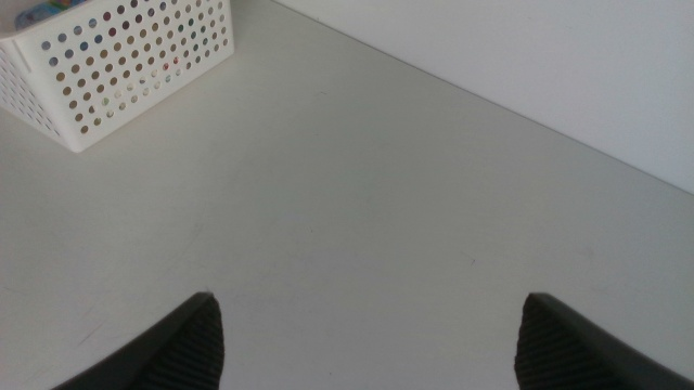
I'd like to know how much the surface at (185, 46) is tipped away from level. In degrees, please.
about 82°
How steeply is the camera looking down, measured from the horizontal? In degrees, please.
about 47°
